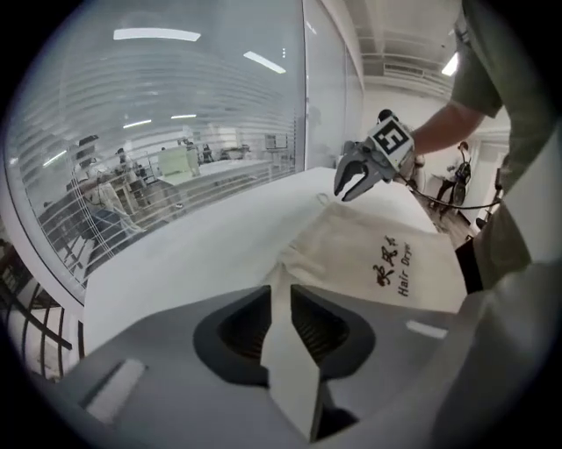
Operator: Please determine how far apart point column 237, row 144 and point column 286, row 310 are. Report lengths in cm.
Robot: around 46.2 centimeters
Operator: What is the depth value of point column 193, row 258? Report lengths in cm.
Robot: around 18.6 centimeters
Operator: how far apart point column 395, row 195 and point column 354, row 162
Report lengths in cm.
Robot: around 31.3 centimeters
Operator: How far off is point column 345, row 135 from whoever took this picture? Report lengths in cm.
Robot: around 135.1 centimeters
